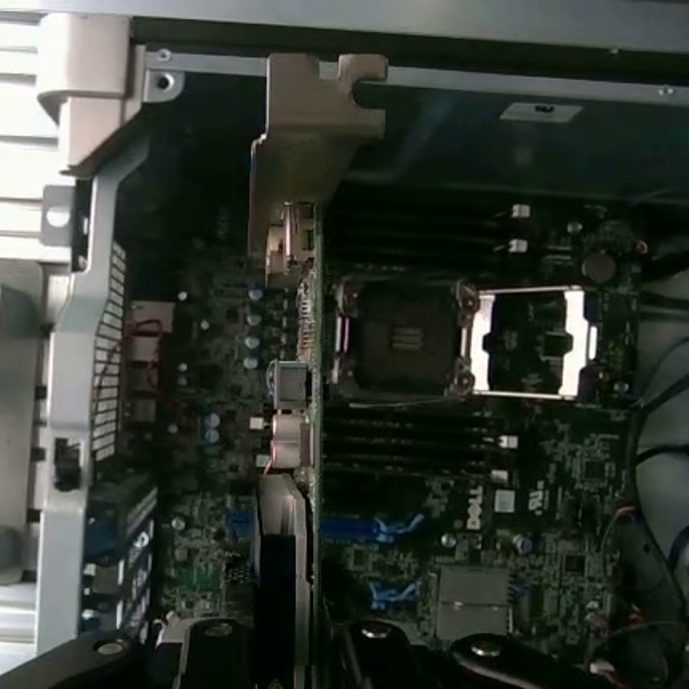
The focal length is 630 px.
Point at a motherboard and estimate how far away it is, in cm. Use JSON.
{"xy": [451, 339], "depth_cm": 37.9}
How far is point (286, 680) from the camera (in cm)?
12.7
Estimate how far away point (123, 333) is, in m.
0.350
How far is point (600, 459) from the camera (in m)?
0.383
